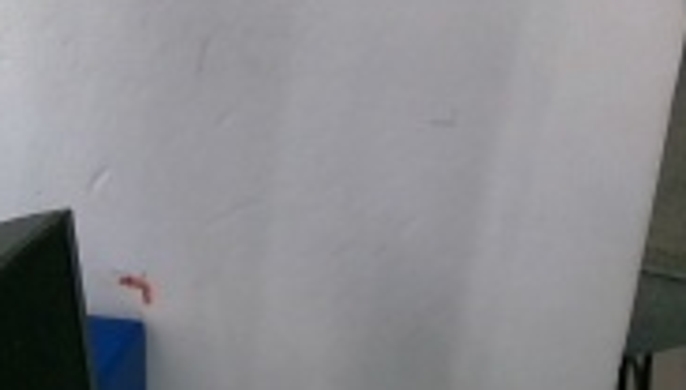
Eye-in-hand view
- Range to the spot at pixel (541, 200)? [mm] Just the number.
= 225
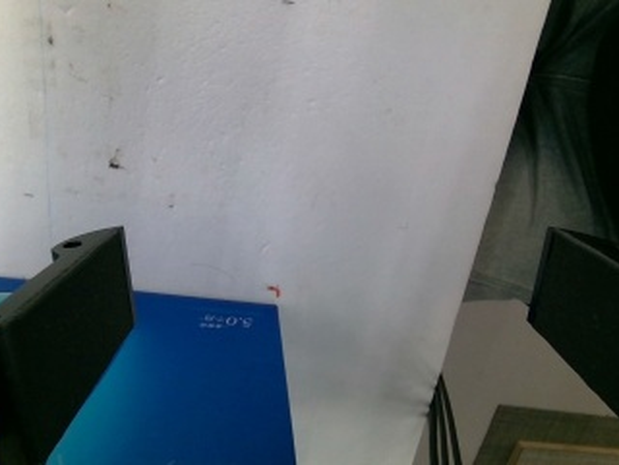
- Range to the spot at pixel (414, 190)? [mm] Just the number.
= 292
